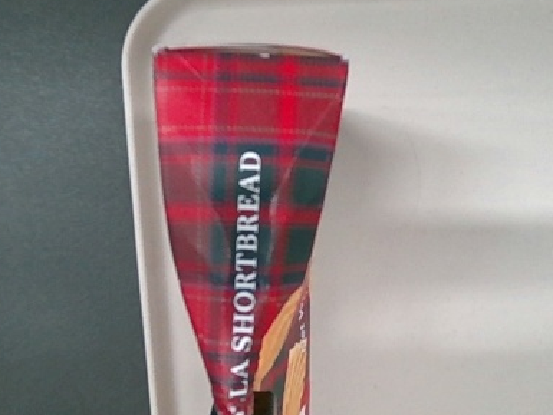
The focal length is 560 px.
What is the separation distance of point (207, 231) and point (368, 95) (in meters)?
0.148

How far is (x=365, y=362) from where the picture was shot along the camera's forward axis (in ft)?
0.818

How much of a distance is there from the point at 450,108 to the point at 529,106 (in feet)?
0.113

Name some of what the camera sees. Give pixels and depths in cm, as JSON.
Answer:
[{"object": "red cookie box", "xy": [249, 231], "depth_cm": 11.1}]

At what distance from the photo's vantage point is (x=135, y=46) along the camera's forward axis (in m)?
0.234

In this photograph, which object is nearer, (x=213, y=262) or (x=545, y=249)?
(x=213, y=262)

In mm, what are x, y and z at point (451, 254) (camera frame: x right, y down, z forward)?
(78, 21, 246)

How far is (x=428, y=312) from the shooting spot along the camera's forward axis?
0.814ft

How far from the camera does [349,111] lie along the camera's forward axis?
24.1 cm

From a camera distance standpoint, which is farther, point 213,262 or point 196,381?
point 196,381

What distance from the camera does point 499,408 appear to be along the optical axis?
0.252m

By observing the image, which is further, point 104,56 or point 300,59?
point 104,56

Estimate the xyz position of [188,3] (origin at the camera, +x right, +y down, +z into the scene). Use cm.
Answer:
(-3.6, -8.4, 23.5)

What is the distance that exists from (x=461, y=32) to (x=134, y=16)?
0.138m

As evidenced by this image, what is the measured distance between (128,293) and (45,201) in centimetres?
5.4

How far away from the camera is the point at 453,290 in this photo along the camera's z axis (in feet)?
0.812

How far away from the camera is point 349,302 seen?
24.7cm

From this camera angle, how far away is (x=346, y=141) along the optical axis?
0.242 m
